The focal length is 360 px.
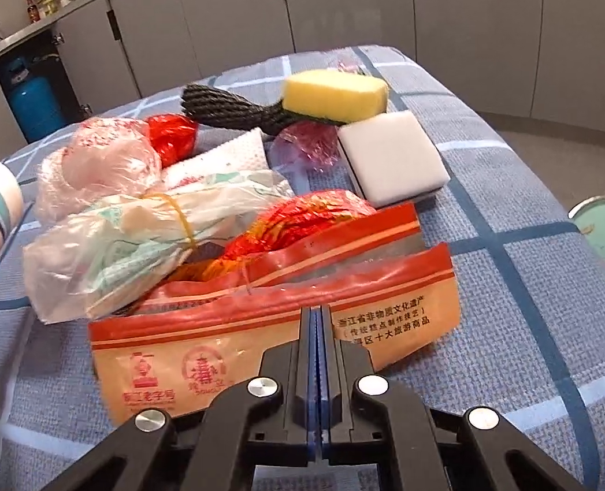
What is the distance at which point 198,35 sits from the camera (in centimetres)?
117.3

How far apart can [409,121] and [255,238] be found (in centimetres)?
13.2

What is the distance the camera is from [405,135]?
0.695 feet

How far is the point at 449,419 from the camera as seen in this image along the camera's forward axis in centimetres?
7.2

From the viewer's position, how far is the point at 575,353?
0.13 meters

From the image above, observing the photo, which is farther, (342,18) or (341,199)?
(342,18)

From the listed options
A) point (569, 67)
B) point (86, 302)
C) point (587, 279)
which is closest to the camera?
point (86, 302)

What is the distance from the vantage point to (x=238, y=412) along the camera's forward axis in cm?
7.0

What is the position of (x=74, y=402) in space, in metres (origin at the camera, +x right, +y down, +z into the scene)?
(-0.127, 0.089, 0.155)

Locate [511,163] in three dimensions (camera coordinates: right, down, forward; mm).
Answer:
(161, -62, 236)

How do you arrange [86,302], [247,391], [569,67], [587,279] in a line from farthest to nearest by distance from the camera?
[569,67] → [587,279] → [86,302] → [247,391]

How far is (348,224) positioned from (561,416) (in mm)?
129

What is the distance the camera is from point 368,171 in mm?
207

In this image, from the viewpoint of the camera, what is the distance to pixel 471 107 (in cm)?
107.8

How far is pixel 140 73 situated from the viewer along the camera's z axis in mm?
1375

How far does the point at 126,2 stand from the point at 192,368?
160.4 cm

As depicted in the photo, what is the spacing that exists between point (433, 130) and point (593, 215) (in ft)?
0.80

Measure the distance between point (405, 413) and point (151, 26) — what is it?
1.59m

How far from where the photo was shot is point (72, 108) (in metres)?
1.60

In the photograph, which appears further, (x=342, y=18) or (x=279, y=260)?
(x=342, y=18)

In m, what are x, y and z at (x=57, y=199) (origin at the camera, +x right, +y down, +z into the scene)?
(-0.157, -0.027, 0.188)

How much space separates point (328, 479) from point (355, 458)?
0.07 metres

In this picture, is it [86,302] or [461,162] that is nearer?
[86,302]
